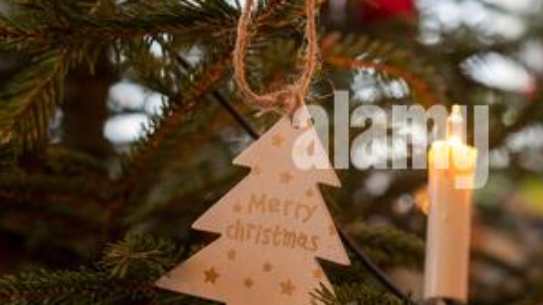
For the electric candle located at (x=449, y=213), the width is 20 mm.
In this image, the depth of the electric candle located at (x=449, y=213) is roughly 658 mm.
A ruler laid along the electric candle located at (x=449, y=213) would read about 94 mm.
